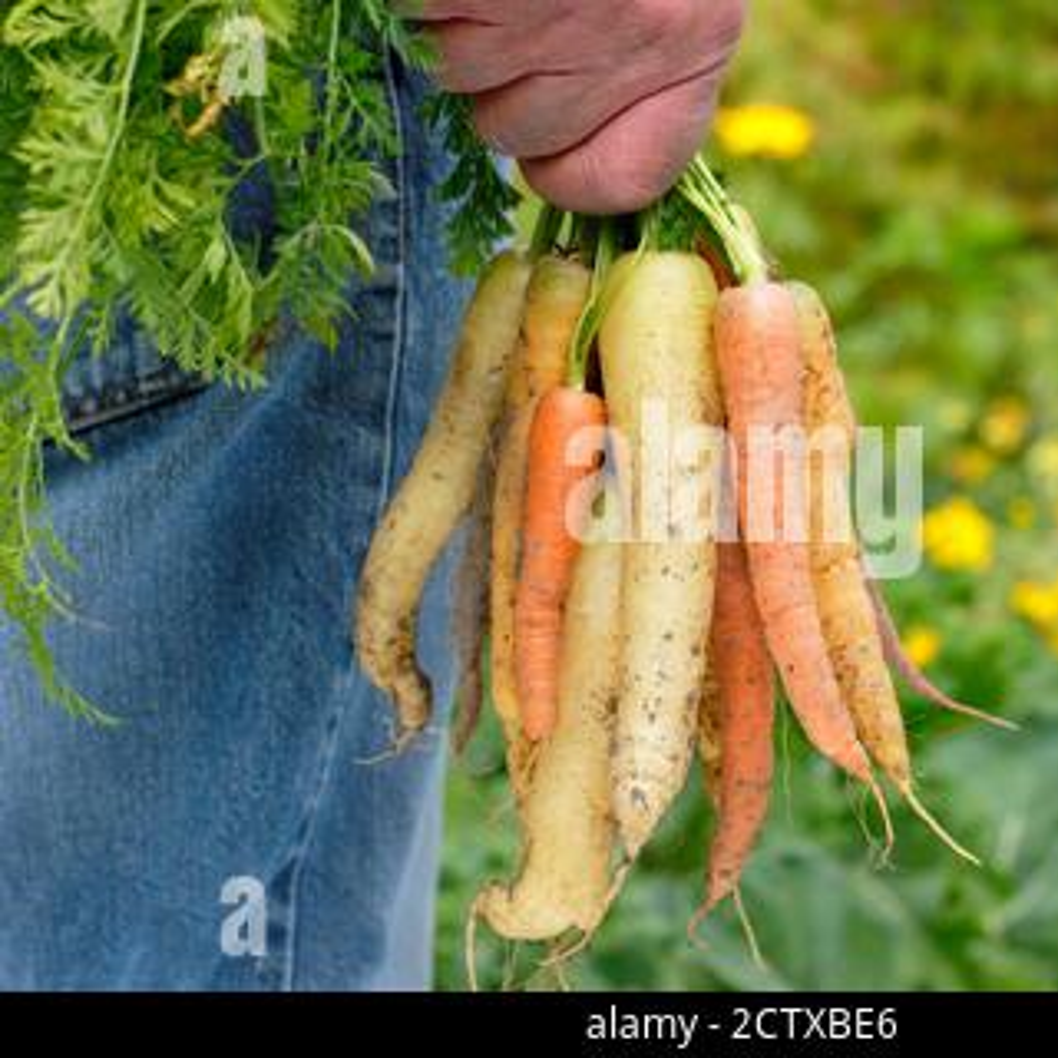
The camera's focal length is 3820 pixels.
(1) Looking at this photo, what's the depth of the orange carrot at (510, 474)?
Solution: 108.7 cm
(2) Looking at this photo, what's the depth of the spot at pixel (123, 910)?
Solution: 120.5 cm
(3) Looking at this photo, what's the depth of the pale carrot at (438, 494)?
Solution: 109.1 cm
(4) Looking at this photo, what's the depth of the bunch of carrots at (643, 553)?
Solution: 106.4 cm
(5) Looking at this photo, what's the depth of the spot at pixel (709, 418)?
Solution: 106.8 cm
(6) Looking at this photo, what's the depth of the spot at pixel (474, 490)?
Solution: 110.4 cm
